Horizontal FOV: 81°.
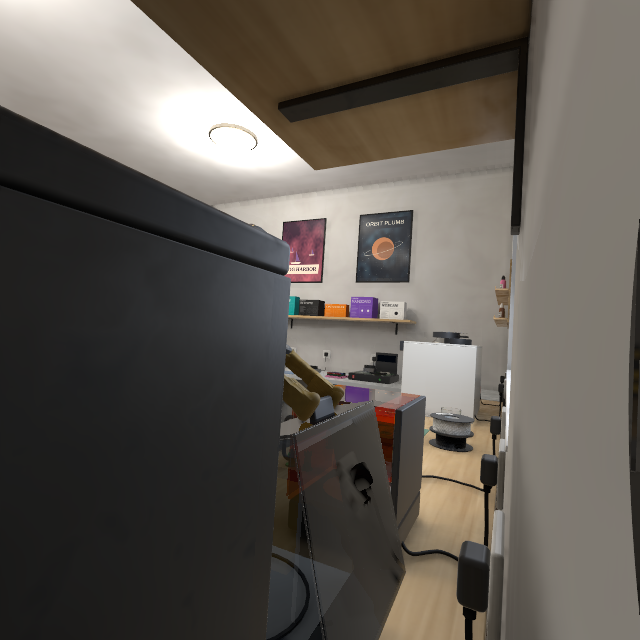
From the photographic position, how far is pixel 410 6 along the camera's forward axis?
19.9cm

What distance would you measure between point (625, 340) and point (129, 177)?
16.8 cm

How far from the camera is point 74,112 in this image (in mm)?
2746

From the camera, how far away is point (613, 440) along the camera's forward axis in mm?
17

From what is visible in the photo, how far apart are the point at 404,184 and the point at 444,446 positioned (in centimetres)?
285.1

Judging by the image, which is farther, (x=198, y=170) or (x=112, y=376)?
(x=198, y=170)

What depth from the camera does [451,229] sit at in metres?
3.31

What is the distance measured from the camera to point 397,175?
344.0cm

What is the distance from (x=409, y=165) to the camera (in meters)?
3.23

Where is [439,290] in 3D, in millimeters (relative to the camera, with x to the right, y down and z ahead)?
(1067, -263, 3319)

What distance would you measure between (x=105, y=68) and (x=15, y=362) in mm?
2884

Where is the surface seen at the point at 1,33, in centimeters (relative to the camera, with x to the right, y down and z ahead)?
(-173.0, -155.6, 201.9)

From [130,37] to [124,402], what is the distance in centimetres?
257.6

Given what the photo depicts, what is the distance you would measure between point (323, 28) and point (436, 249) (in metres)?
3.34

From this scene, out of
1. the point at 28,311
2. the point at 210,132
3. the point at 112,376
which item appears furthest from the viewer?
the point at 210,132

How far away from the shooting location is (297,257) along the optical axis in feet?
13.09

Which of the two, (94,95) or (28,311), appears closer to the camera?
(28,311)

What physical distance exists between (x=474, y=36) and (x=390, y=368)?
318.3 cm

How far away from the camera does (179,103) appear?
2.55 metres

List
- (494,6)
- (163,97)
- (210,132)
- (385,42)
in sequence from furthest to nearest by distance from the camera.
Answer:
1. (210,132)
2. (163,97)
3. (385,42)
4. (494,6)

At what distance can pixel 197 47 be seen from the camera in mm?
238

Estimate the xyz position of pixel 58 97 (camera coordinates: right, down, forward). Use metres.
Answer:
(-1.809, -1.539, 2.572)

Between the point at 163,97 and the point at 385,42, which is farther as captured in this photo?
the point at 163,97
